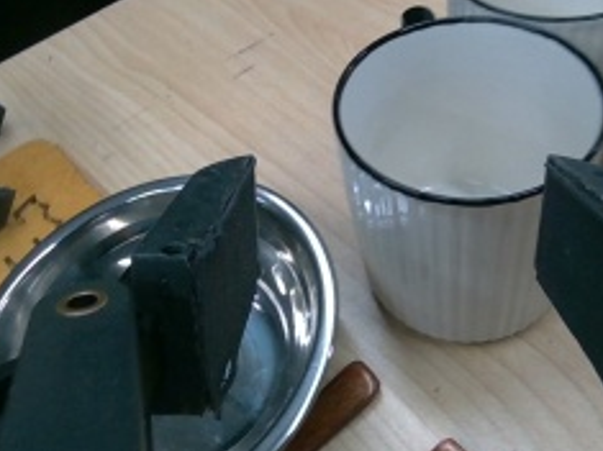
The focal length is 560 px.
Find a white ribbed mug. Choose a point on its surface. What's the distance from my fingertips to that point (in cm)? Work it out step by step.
Where the fingertips would meet: pixel (396, 194), depth ≈ 11.2 cm
White ribbed mug: pixel (468, 96), depth ≈ 21.8 cm
Forward = object depth - fingertip depth = 21.8 - 11.2 = 10.6 cm
Right of the fingertips ≈ 3.7 cm
Down from the fingertips ≈ -3.2 cm
Total distance = √(forward² + right² + down²) = √(10.6² + 3.7² + (-3.2)²) = 11.7 cm
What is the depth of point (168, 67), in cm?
38.0
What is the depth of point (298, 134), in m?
0.316
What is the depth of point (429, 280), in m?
0.187
